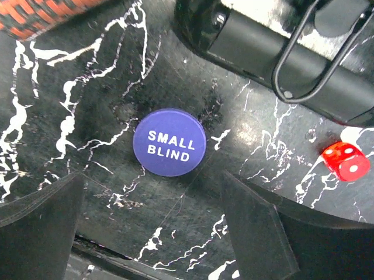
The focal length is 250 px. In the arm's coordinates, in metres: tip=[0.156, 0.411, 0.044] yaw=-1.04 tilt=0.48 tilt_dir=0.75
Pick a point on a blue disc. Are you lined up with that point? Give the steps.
Blue disc: at (169, 142)
Spot straight below the gripper: (146, 155)
Offset right in the picture ≈ 0.014 m
Offset up in the picture ≈ 0.010 m
Picture right, in the arm's axes = (cos(yaw), sin(yaw)) = (cos(-1.04), sin(-1.04)) = (0.506, -0.862)
Picture up, in the arm's axes = (-sin(yaw), cos(yaw)) = (0.862, 0.506)
Move = offset right × picture right + offset up × picture up = 0.014 × (0.506, -0.862) + 0.010 × (0.862, 0.506) = (0.016, -0.007) m
Target = tip + move = (0.156, 0.411) + (0.016, -0.007) = (0.172, 0.404) m
Length of the move = √(0.016² + (-0.007)²) = 0.017 m
Lined up (within 0.02 m)? 0.017 < 0.02, so yes
